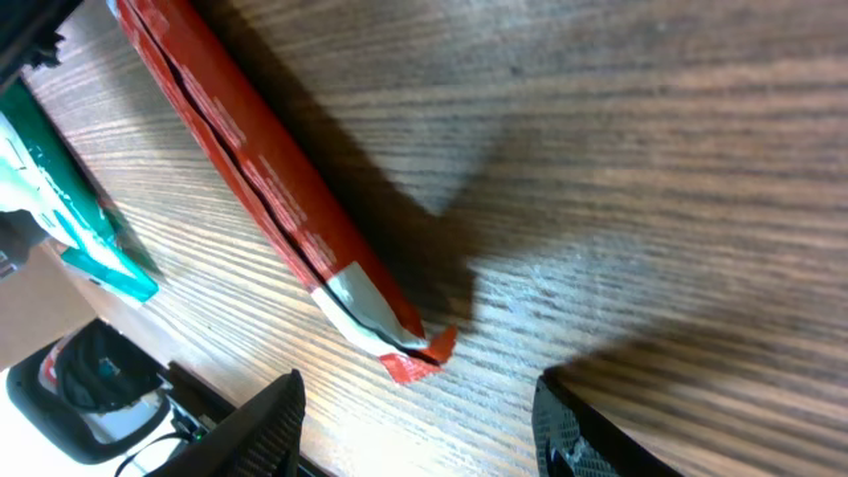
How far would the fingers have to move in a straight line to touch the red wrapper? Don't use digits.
six centimetres

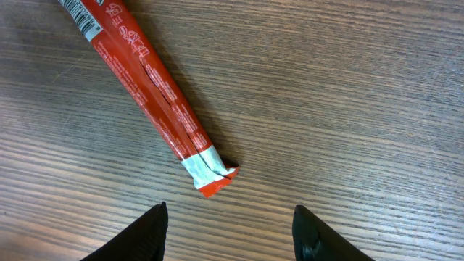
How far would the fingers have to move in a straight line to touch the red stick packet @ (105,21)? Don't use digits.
eleven centimetres

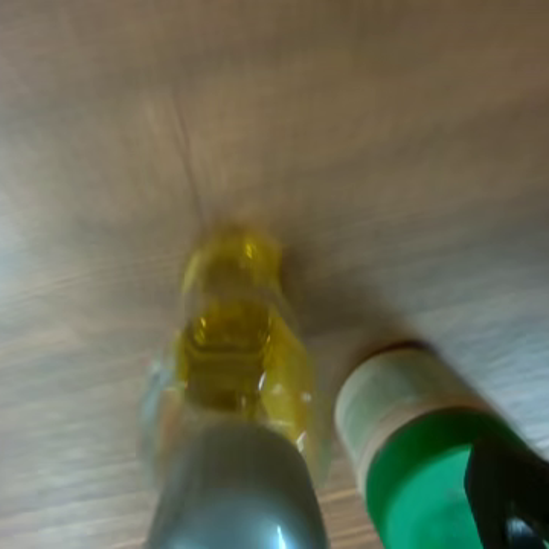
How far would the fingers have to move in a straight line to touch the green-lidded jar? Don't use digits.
twelve centimetres

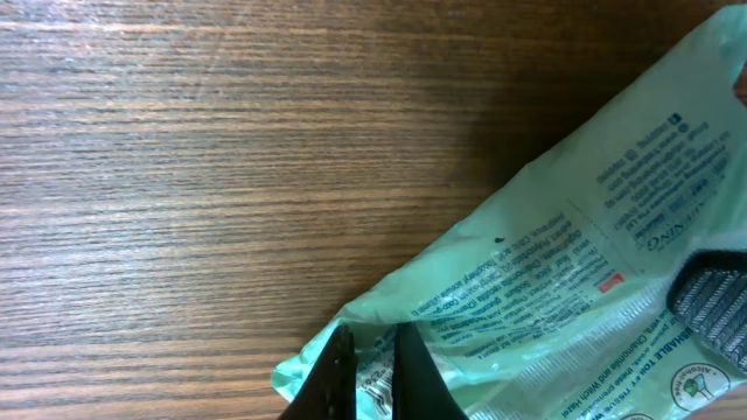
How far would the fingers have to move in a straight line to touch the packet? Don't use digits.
four centimetres

